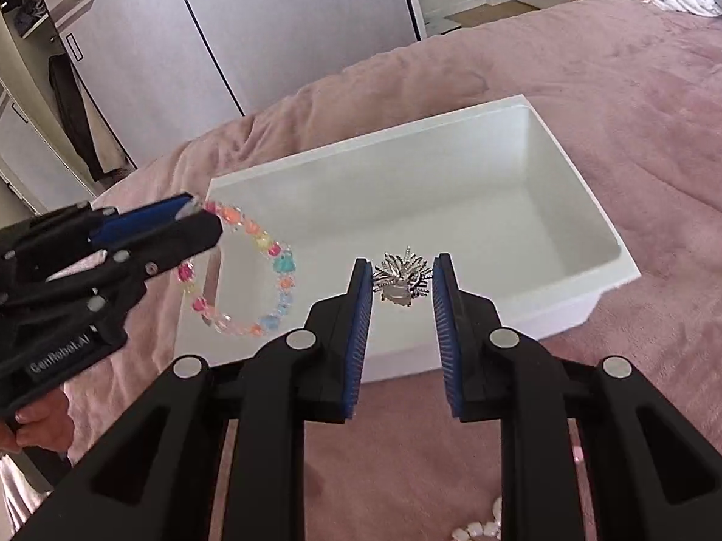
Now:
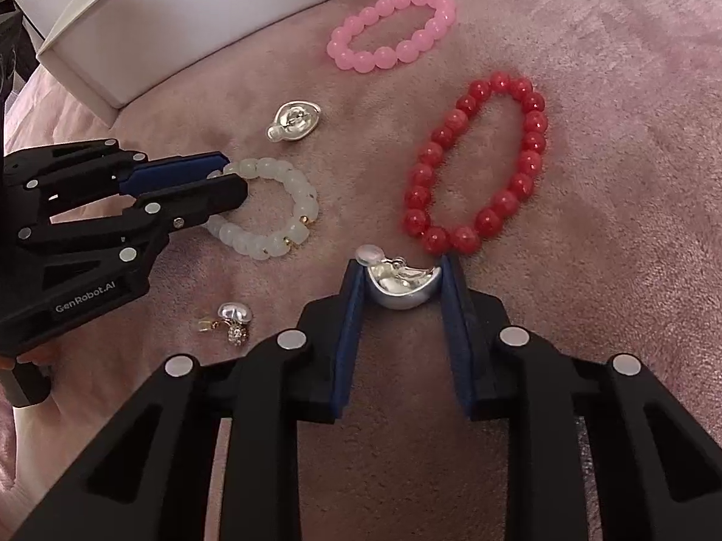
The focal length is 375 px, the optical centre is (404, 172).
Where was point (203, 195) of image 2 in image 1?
moved
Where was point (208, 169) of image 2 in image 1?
moved
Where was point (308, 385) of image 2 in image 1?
on the gripper
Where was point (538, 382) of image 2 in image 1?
on the gripper
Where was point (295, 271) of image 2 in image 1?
out of view
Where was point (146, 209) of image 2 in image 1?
moved
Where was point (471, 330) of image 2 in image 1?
on the gripper
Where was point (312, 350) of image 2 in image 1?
on the gripper
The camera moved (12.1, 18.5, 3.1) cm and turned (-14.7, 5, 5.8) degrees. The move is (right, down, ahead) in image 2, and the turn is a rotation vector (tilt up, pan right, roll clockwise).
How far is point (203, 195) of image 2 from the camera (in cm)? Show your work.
Same point in image 1: it moved, so can't triangulate
Estimated depth ≈ 14.7 cm
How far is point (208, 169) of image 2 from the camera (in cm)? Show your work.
Same point in image 1: it moved, so can't triangulate
Estimated depth ≈ 17.2 cm
